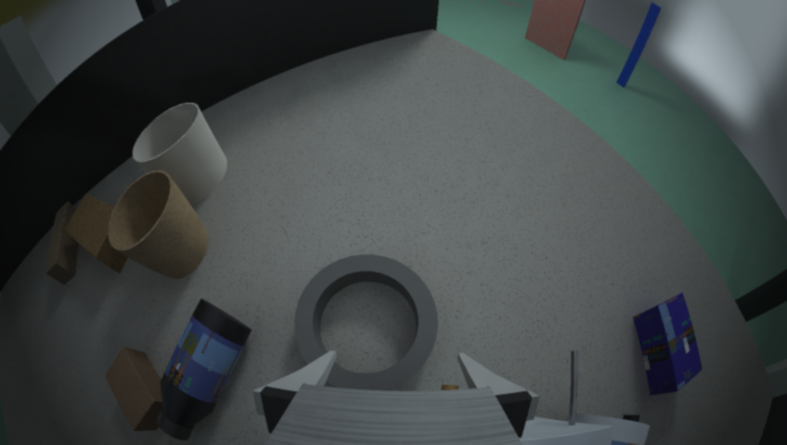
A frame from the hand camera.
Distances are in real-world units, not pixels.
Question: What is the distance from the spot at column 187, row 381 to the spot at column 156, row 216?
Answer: 0.184m

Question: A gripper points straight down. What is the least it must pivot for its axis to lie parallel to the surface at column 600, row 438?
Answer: 90 deg

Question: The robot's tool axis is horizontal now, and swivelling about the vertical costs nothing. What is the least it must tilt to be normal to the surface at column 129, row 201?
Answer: 2 deg

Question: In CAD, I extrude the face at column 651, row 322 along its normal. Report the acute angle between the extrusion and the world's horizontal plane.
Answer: 0 deg

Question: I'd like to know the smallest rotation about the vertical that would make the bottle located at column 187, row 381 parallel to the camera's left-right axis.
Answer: 68 deg

